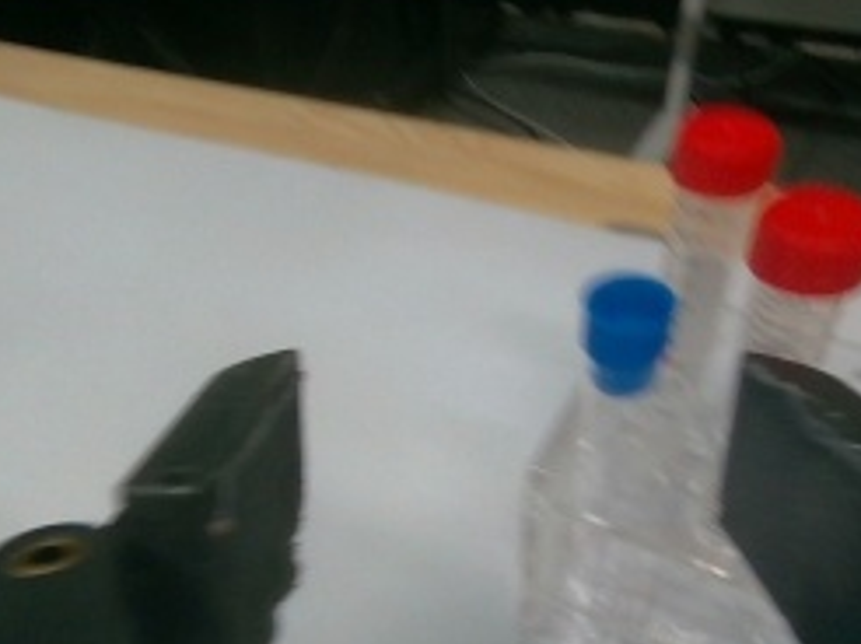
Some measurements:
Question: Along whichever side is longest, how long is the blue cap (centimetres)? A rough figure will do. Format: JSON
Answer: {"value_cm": 2}

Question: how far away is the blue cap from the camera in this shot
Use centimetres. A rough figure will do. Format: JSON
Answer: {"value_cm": 14}

